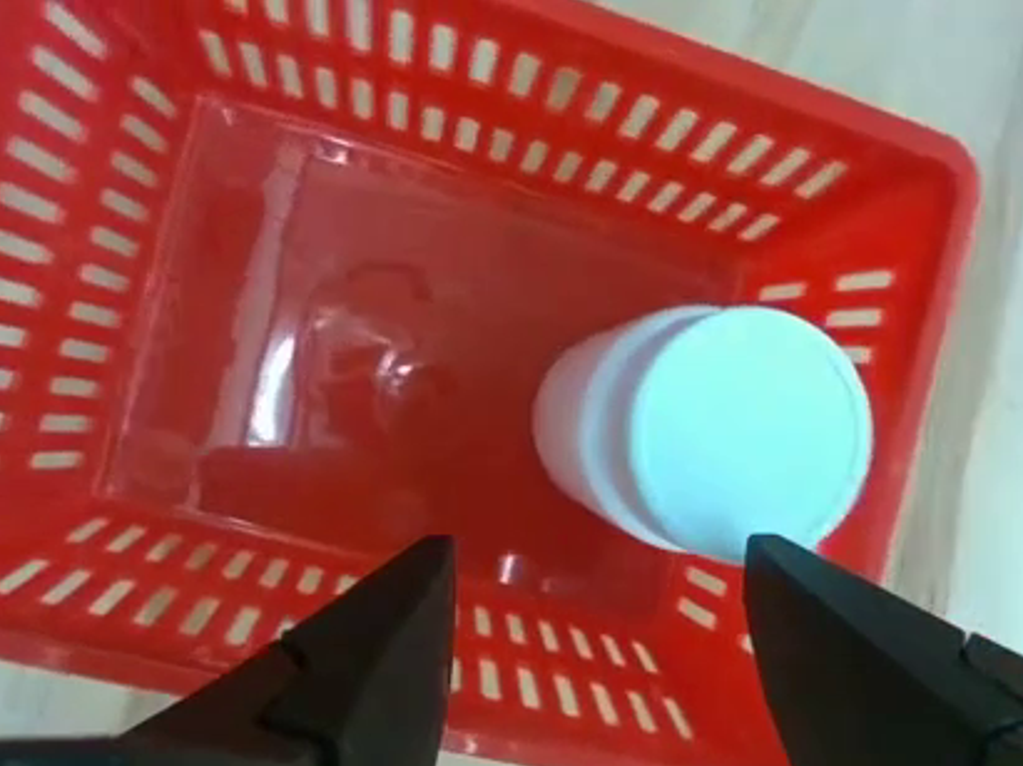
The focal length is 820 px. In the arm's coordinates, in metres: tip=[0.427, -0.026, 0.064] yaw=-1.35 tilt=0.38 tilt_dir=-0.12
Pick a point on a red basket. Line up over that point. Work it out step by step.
Red basket: at (280, 212)
Spot straight below the gripper: (549, 529)
Gap right in the image ~ -0.056 m
Gap up in the image ~ 0.066 m
Image right, in the arm's axes = (cos(yaw), sin(yaw)) = (cos(-1.35), sin(-1.35)) = (0.219, -0.976)
Image up, in the arm's axes = (-sin(yaw), cos(yaw)) = (0.976, 0.219)
Move = gap right * image right + gap up * image up = -0.056 * (0.219, -0.976) + 0.066 * (0.976, 0.219) = (0.052, 0.069) m
New position = tip + move = (0.427, -0.026) + (0.052, 0.069) = (0.479, 0.043) m
Distance to move = sqrt(0.052**2 + 0.069**2) = 0.086 m
Lined up before the move (within 0.02 m)? 0.086 >= 0.02, so no
